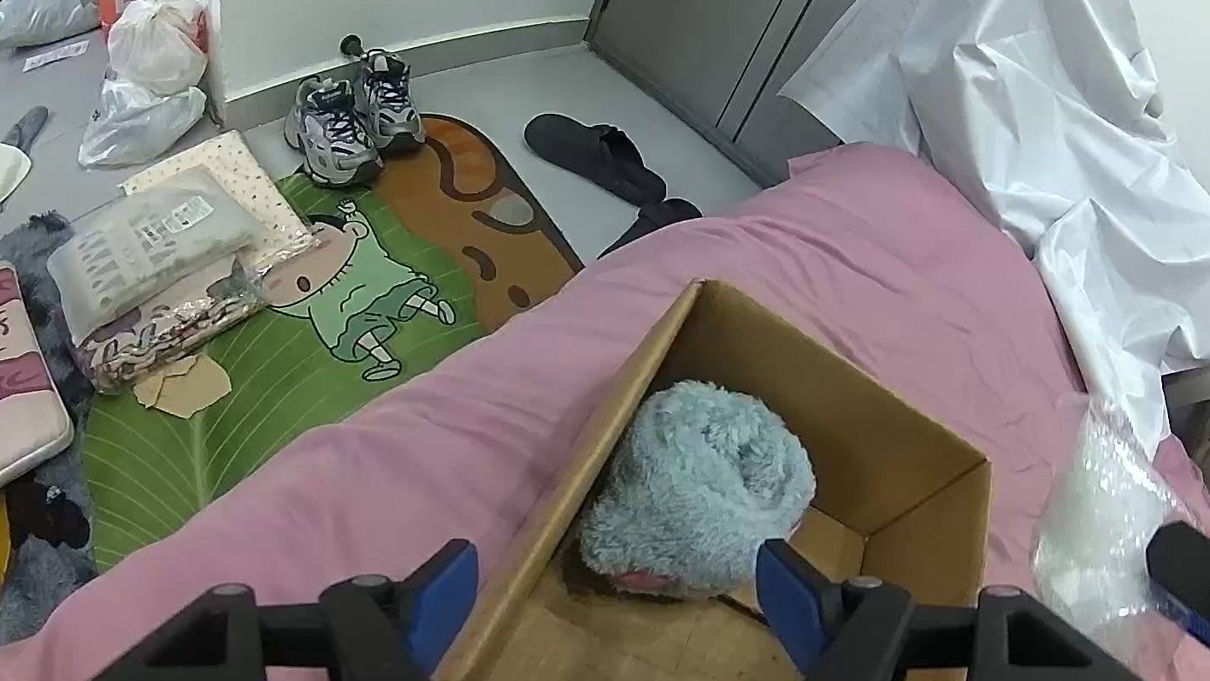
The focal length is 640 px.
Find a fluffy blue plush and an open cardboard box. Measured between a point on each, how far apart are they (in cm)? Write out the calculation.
Fluffy blue plush: at (703, 478), depth ≈ 22.9 cm
Open cardboard box: at (918, 428), depth ≈ 25.2 cm
Gap across the image ≈ 9.9 cm
Depth gap = 25.2 − 22.9 = 2.3 cm
Distance = √(gap across the image² + depth gap²) = √(9.9² + 2.3²) = 10.2 cm
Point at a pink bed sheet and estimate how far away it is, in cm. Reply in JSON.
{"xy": [841, 275], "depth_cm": 43.5}
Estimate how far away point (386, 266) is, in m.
0.89
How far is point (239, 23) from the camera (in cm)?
79.7
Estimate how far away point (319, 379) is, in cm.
76.4
